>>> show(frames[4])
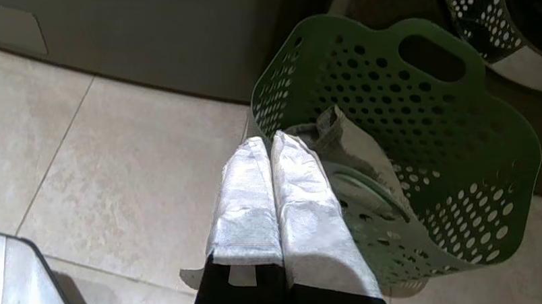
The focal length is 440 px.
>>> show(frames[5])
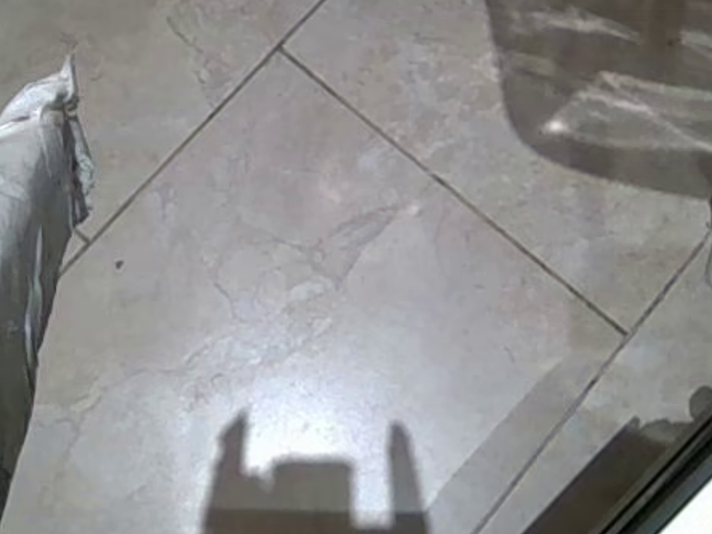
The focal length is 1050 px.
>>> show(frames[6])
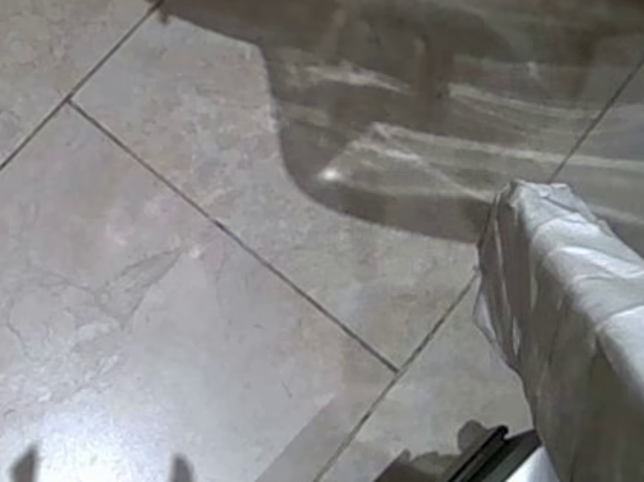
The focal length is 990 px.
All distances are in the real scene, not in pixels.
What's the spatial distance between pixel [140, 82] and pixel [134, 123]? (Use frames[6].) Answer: roughly 1.5 in
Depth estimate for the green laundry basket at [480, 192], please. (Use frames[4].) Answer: roughly 28.6 in
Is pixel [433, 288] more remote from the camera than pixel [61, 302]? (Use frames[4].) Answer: yes
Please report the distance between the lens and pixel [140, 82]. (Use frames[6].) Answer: roughly 32.3 in
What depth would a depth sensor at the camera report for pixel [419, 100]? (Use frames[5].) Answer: roughly 32.1 in
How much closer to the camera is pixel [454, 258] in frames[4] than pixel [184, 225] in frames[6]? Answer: 10.4 in
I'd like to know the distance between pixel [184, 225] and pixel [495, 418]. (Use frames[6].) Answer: roughly 11.1 in
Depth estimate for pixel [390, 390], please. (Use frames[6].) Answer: roughly 31.5 in
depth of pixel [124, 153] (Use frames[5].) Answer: roughly 31.2 in
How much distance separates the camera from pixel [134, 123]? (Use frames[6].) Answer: roughly 31.9 in
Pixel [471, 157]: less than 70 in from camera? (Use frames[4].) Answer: yes
